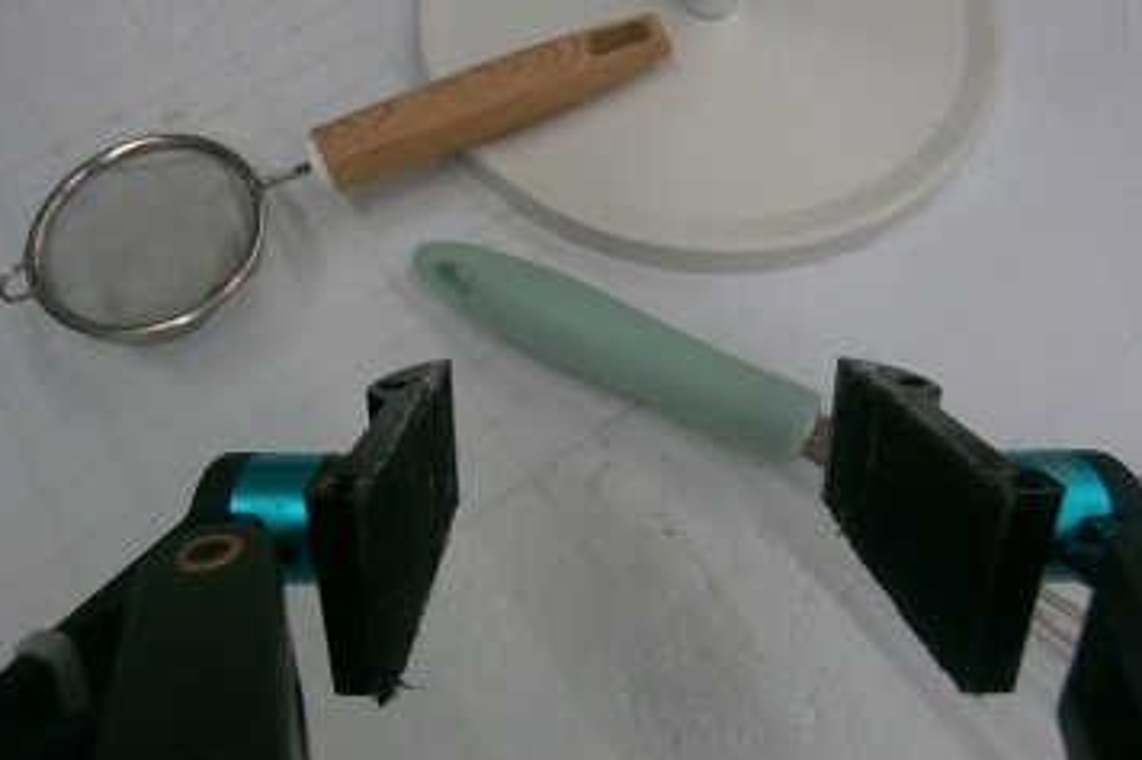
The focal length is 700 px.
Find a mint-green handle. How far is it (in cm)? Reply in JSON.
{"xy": [550, 312], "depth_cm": 19.7}
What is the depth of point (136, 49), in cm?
26.0
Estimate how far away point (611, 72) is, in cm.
22.4
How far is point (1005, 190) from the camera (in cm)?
23.2
